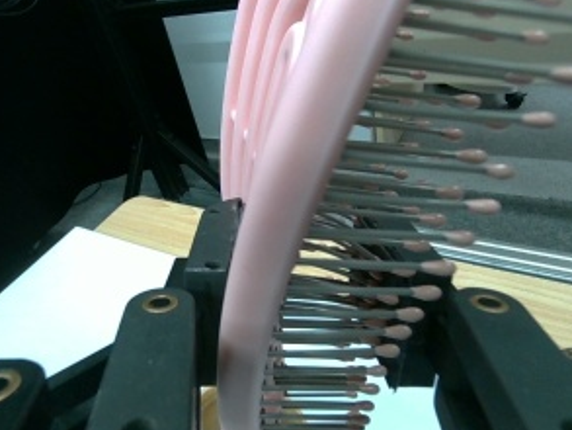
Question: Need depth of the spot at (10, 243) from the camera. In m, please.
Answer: 1.28

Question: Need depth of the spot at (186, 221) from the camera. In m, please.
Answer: 0.54

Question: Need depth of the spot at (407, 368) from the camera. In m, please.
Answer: 0.09

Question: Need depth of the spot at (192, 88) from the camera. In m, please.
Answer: 1.61

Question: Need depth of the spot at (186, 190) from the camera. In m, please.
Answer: 1.70

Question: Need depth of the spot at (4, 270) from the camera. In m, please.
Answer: 1.29

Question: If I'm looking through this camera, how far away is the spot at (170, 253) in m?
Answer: 0.50

